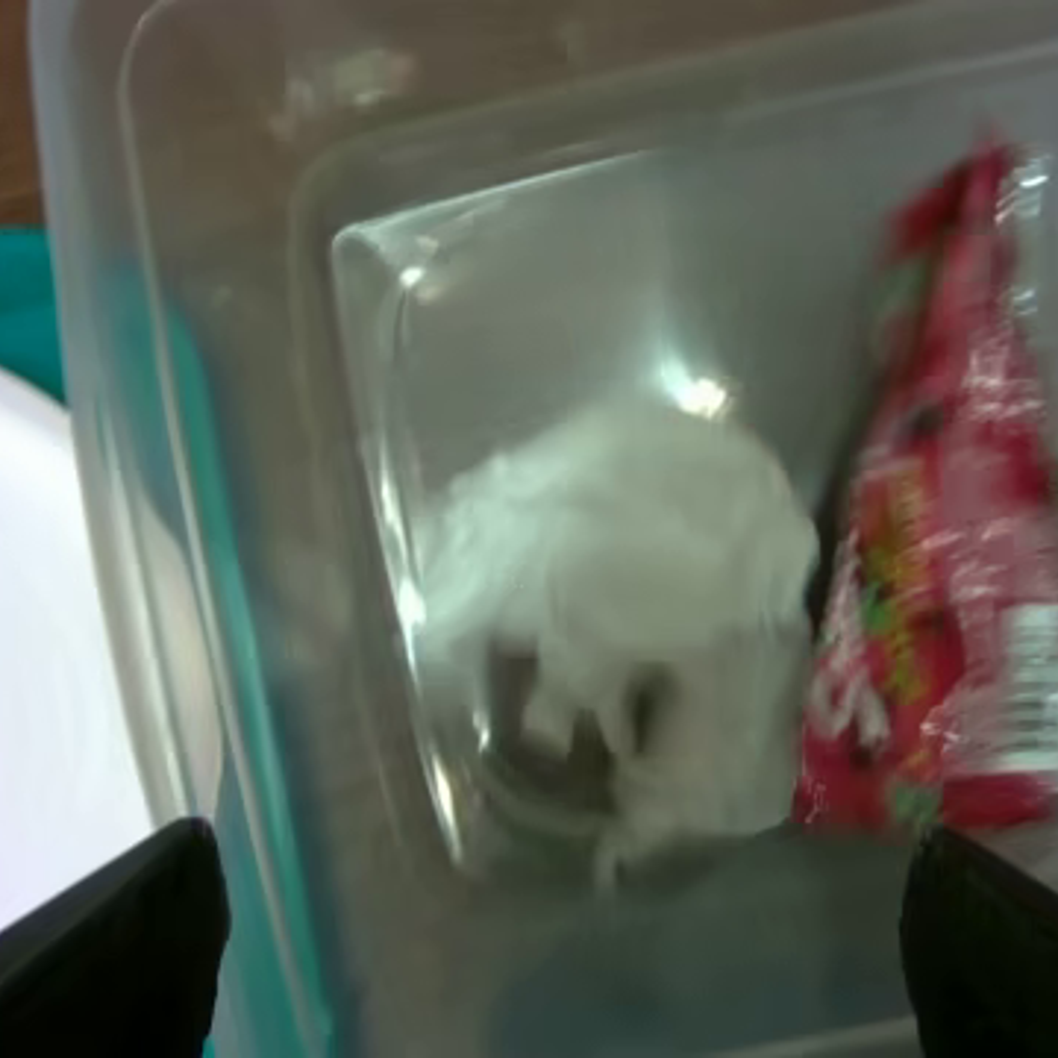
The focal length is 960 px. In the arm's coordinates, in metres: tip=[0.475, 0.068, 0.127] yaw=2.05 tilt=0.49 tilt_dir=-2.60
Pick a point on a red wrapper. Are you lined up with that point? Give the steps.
Red wrapper: at (962, 680)
Spot straight below the gripper: (580, 712)
Error right in the image ≈ 0.073 m
Error up in the image ≈ 0.010 m
Image right, in the arm's axes = (cos(yaw), sin(yaw)) = (cos(2.05), sin(2.05)) = (-0.461, 0.887)
Image up, in the arm's axes = (-sin(yaw), cos(yaw)) = (-0.887, -0.461)
Move = error right × image right + error up × image up = 0.073 × (-0.461, 0.887) + 0.010 × (-0.887, -0.461) = (-0.043, 0.060) m
Target = tip + move = (0.475, 0.068) + (-0.043, 0.060) = (0.432, 0.128) m
Distance to move = √((-0.043)² + 0.060²) = 0.074 m
Lined up (within 0.02 m)? 0.074 ≥ 0.02, so no
